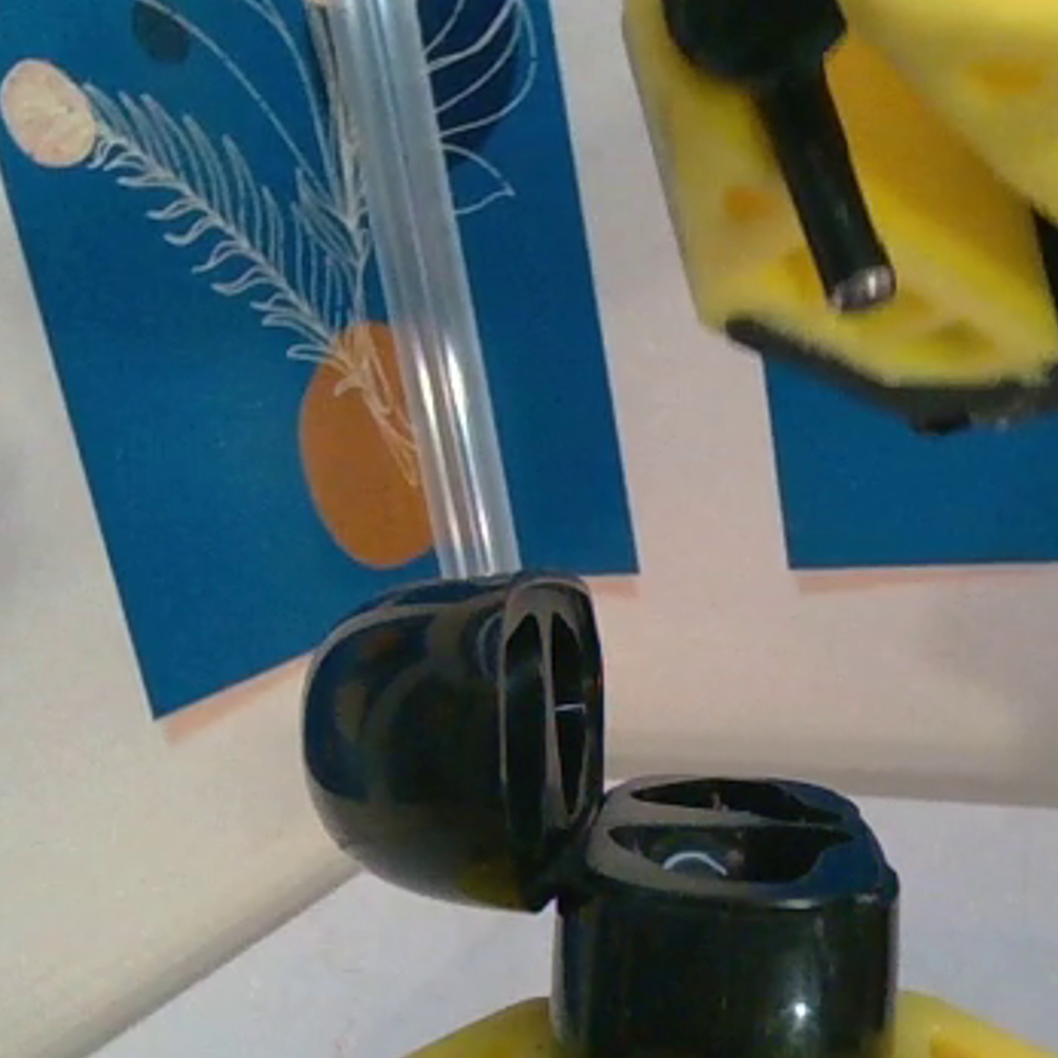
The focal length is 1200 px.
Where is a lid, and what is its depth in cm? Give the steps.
Location: (452, 721)
Endpoints: (452, 580), (452, 900)
Size in pixels = 900 − 580 = 320 px
Actual size ≈ 2.0 cm
Depth = focal length × actual size ÷ size in pixels = 1200 × 2.0 ÷ 320 = 7.5 cm
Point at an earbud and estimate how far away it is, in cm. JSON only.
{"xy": [751, 7], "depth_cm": 8.5}
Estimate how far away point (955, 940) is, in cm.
55.4
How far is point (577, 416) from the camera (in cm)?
80.7
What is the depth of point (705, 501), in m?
0.781
